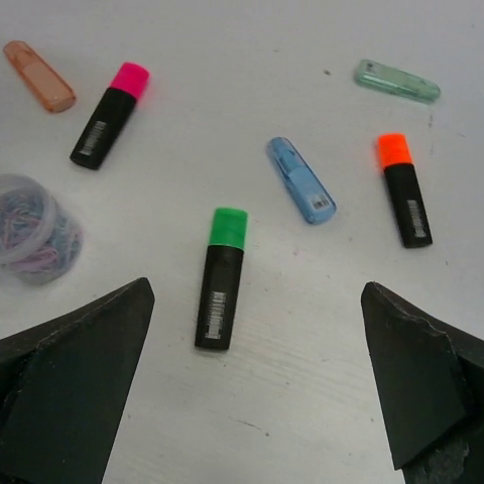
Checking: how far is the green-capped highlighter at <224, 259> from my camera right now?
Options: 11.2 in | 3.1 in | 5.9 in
11.2 in
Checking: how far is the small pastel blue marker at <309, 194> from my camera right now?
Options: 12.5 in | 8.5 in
12.5 in
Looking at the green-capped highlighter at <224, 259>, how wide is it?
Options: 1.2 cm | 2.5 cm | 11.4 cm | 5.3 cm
2.5 cm
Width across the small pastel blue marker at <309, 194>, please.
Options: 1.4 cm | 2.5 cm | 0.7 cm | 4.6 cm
2.5 cm
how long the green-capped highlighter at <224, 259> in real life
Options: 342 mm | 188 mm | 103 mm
103 mm
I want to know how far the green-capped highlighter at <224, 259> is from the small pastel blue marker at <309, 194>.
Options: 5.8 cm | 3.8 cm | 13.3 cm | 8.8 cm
8.8 cm
